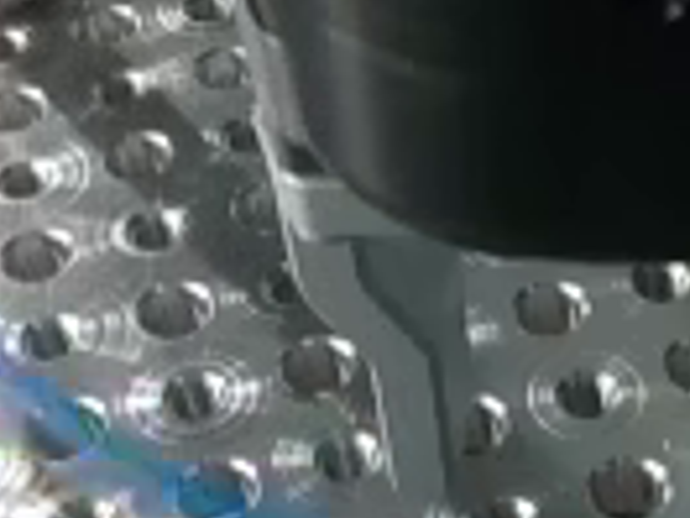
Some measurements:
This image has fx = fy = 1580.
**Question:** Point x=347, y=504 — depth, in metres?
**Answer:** 0.174 metres

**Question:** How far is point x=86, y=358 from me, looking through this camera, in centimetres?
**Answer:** 19.3 centimetres

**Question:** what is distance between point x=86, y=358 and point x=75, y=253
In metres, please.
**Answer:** 0.018 metres

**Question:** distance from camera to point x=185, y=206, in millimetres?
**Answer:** 209 millimetres

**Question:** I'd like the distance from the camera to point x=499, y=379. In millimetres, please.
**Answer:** 183 millimetres

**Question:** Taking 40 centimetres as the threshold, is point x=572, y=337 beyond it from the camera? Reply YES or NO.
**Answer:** NO

